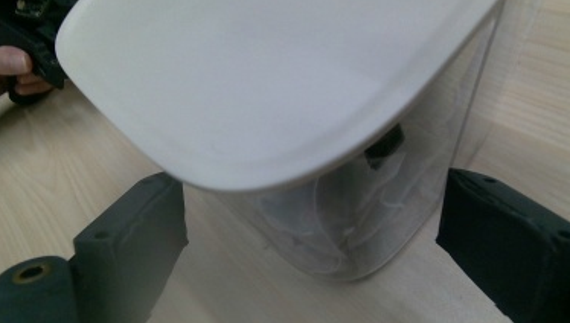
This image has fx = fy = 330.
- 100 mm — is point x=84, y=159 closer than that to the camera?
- no
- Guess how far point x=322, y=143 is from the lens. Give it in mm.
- 72 mm
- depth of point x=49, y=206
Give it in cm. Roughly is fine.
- 25 cm
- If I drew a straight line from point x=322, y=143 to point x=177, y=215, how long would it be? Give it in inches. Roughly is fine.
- 2 in
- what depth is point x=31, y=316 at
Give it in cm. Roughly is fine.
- 5 cm
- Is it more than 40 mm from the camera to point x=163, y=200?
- yes
